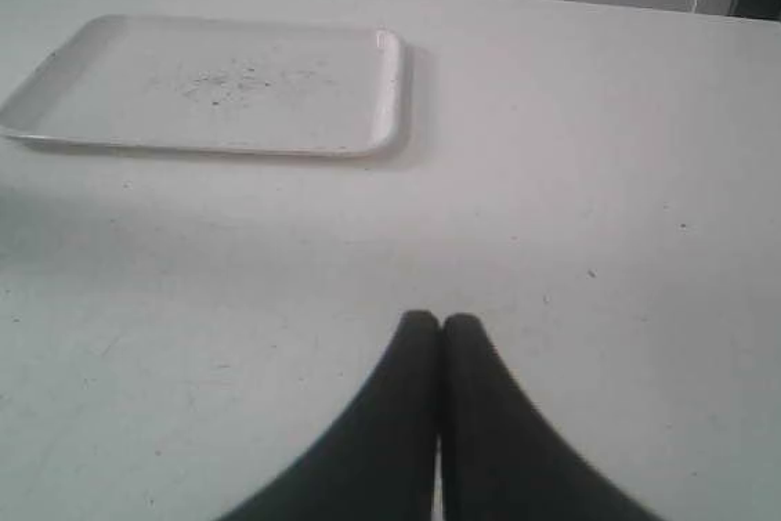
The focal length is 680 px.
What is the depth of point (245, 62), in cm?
53.5
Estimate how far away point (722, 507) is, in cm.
26.5
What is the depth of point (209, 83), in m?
0.503
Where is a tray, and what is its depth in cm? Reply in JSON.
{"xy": [140, 82], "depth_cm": 49.8}
